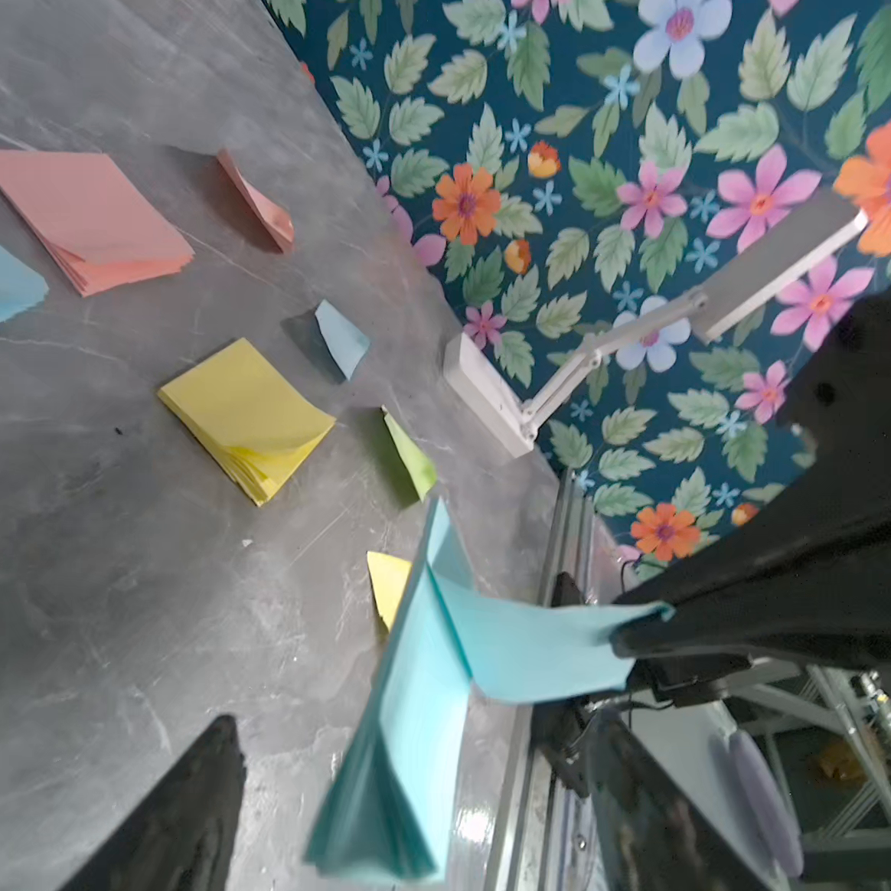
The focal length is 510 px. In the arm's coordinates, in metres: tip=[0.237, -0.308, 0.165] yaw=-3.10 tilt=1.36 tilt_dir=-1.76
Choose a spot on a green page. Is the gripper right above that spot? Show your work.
Green page: at (422, 471)
Where the gripper would land: (80, 852)
Error right in the image ≈ 0.149 m
Error up in the image ≈ 0.251 m
Image right, in the arm's axes = (cos(yaw), sin(yaw)) = (cos(-3.10), sin(-3.10)) = (-0.999, -0.042)
Image up, in the arm's axes = (-sin(yaw), cos(yaw)) = (0.042, -0.999)
Move = error right · image right + error up · image up = 0.149 · (-0.999, -0.042) + 0.251 · (0.042, -0.999) = (-0.138, -0.257) m
Goal = tip + move = (0.237, -0.308) + (-0.138, -0.257) = (0.099, -0.565) m
Length of the move = √((-0.138)² + (-0.257)²) = 0.292 m
Lined up (within 0.02 m)? 0.292 ≥ 0.02, so no
